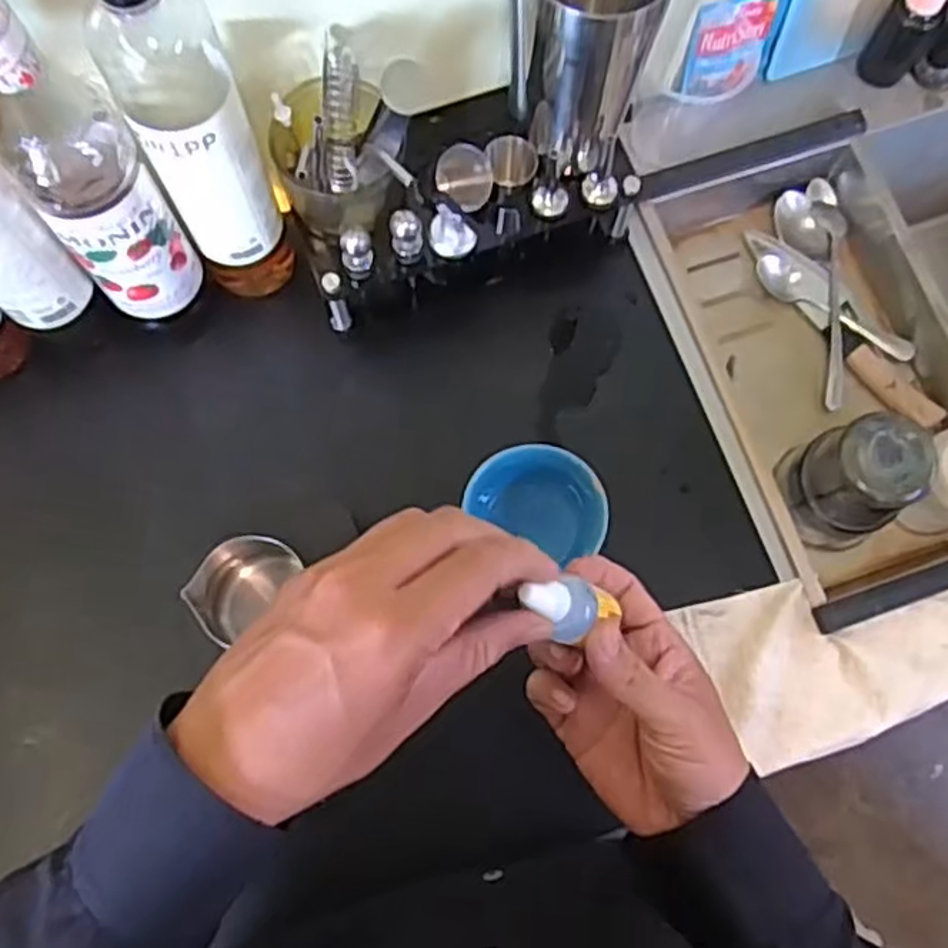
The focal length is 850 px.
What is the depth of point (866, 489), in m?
0.589
